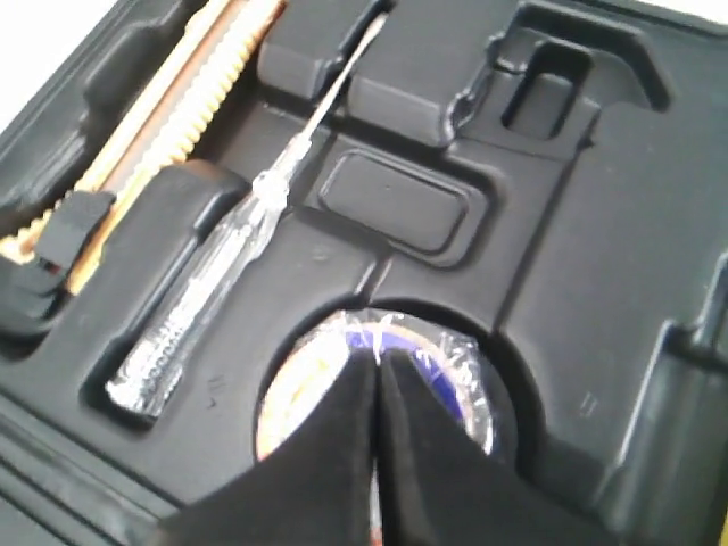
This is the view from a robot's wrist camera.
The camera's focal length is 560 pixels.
Which one is deeper in the image, the tape roll at [455, 364] or the toolbox at [614, 205]?
A) the tape roll B) the toolbox
Answer: B) the toolbox
What's the camera's distance to the surface at [722, 455]?
A) 12.4 centimeters B) 6.7 centimeters C) 1.9 centimeters D) 3.6 centimeters
Answer: A) 12.4 centimeters
What's the range from the camera to the surface at [439, 436]?
A) 17.6 centimeters B) 8.2 centimeters
Answer: B) 8.2 centimeters
camera to the surface at [226, 168] longer than camera to the surface at [212, 370]?
A) No B) Yes
Answer: B) Yes
